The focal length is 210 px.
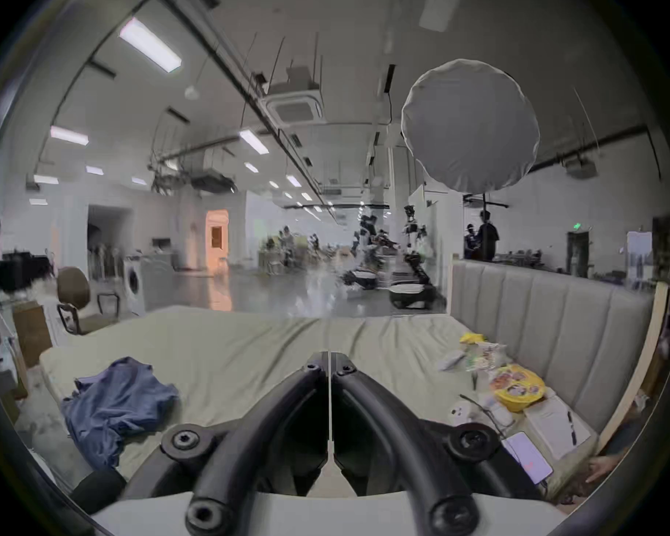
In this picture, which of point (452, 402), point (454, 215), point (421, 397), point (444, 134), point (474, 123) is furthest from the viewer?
point (454, 215)

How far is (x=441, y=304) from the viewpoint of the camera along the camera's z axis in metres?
2.874

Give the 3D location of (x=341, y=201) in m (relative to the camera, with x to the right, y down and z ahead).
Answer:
(0.237, -2.349, 7.082)

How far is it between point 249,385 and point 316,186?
7.093 meters

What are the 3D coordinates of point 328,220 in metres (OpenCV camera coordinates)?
(-0.224, -1.625, 7.020)

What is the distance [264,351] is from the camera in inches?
32.83

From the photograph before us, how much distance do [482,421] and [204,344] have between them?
3.735 ft

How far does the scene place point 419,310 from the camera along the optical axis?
2.738 meters

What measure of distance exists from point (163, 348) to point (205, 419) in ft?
2.058

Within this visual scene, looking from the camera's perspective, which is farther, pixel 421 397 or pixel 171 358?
pixel 171 358

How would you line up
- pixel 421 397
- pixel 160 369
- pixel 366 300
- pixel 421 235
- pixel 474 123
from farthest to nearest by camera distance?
pixel 366 300 → pixel 421 235 → pixel 474 123 → pixel 160 369 → pixel 421 397

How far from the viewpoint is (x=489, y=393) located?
0.386m

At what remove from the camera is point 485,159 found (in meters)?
0.888

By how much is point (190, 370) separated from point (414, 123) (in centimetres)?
162.6

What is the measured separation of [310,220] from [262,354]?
253.60 inches

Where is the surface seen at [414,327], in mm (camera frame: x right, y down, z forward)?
(419, 313, 1018)

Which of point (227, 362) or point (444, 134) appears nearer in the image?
point (227, 362)

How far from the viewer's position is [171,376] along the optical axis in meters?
0.540

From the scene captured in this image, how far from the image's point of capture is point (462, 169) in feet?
3.328

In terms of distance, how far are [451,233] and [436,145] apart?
2.096 meters

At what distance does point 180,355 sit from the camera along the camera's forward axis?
705 mm

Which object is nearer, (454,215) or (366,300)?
(454,215)

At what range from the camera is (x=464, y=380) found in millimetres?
515
